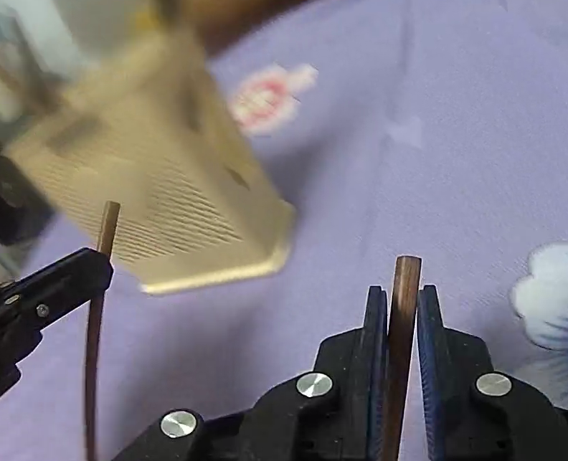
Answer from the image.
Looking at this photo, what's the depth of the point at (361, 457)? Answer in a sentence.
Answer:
It's roughly 6.5 centimetres from the lens.
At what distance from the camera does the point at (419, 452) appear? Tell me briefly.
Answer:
Roughly 17.0 centimetres.
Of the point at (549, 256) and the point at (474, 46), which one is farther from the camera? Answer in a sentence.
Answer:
The more distant is the point at (474, 46).
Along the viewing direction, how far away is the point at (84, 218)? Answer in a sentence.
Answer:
It's about 28.4 centimetres away.
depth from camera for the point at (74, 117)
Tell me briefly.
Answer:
Roughly 21.5 centimetres.
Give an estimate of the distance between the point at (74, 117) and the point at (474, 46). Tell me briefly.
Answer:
Approximately 32.7 centimetres.
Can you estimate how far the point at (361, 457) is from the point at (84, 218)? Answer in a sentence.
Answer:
I get 26.9 centimetres.
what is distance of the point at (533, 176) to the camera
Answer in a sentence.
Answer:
The point at (533, 176) sits about 22.7 centimetres away.
